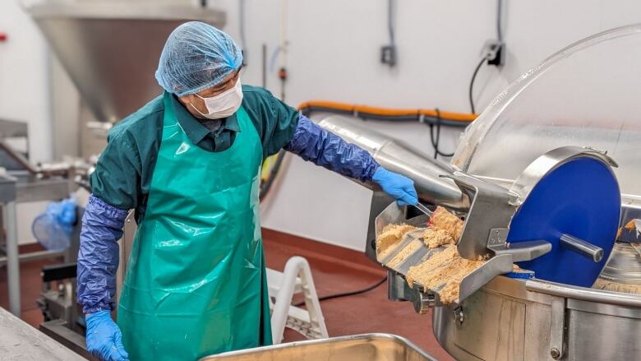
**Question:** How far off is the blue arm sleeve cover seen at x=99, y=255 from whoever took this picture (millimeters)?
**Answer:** 3871 millimeters

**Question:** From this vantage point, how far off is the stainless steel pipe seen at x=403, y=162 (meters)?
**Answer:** 4.023 meters

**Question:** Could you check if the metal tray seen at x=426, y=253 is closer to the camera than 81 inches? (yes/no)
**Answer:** No

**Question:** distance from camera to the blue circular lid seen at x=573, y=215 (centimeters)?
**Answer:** 353.8 centimeters

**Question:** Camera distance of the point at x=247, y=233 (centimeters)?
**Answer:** 414.0 centimeters

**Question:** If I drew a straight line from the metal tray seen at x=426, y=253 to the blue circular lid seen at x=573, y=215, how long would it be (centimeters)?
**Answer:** 52.4 centimeters

